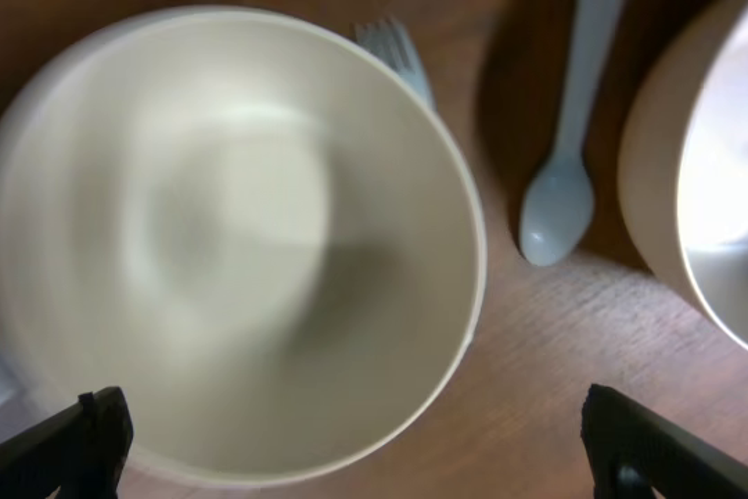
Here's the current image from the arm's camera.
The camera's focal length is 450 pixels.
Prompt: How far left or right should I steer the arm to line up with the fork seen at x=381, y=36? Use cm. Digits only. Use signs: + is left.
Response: -1.5

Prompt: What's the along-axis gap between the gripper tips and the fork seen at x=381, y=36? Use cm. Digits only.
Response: 14.9

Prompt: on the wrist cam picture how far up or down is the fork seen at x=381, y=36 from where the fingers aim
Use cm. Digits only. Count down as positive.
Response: -7.4

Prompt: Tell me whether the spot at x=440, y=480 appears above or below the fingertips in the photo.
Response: below

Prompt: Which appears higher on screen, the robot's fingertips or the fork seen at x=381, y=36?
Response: the fork seen at x=381, y=36

